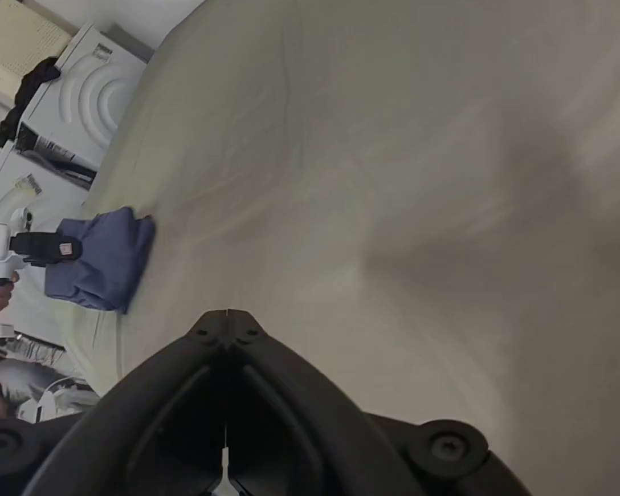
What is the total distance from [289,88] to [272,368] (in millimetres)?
316

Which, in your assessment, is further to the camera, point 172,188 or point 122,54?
point 122,54

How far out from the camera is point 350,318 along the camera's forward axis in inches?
7.88

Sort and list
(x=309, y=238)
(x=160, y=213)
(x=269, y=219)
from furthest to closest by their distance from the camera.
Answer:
(x=160, y=213)
(x=269, y=219)
(x=309, y=238)

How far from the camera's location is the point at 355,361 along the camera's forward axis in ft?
0.619

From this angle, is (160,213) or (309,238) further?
(160,213)

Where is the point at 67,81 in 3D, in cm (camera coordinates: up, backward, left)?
(59.2, -84.6, 88.8)

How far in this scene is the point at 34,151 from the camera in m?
0.858

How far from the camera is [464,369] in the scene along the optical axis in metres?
0.150

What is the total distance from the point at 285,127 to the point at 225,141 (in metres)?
0.105

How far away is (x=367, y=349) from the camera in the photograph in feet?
0.614

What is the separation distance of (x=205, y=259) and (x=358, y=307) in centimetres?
18.1

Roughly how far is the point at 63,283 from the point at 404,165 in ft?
1.607

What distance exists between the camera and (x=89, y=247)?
0.419m

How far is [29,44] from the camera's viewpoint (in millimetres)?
817

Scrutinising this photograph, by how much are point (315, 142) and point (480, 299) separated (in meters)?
0.182

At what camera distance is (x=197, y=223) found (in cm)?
35.0

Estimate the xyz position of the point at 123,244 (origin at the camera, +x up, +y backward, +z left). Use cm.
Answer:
(-0.5, -40.5, 25.8)

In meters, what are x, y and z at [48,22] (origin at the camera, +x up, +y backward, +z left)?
(0.993, -0.865, 1.162)

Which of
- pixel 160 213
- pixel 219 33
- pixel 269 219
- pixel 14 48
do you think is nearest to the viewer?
pixel 269 219

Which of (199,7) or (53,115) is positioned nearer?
(53,115)

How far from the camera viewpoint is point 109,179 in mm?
704

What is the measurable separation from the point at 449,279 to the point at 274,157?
199 mm
